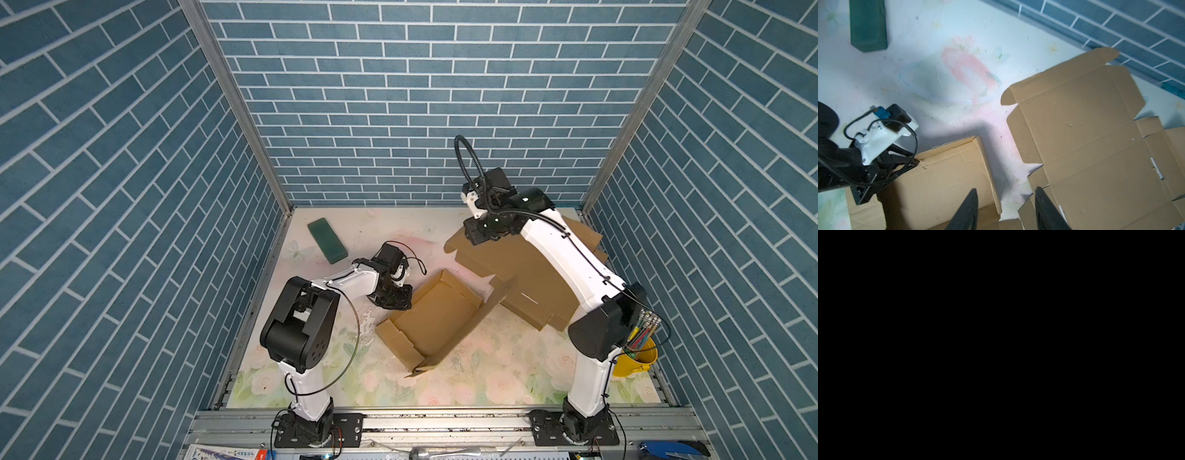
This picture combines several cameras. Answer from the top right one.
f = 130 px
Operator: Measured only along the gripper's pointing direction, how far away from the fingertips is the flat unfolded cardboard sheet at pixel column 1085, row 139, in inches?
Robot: Around 8.6 inches.
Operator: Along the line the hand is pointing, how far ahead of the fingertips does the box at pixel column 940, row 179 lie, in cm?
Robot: Around 16.5 centimeters.
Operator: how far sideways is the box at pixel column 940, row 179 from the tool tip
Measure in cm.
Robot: 15.6 centimeters to the left.
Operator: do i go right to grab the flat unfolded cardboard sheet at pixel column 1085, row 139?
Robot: Yes.
